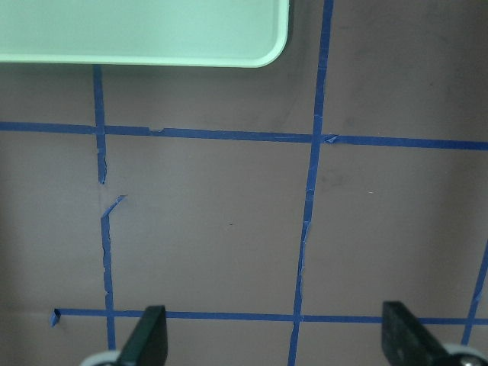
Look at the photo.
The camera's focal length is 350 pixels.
Measured along the approach axis, the fingertips are short of the light-green tray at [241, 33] by 9.2 inches.
To be in line with the light-green tray, the fingertips should slide 0.7 inches left.
In the gripper's frame, the light-green tray sits relative to its pointing line, up or down, at 7.6 inches up.
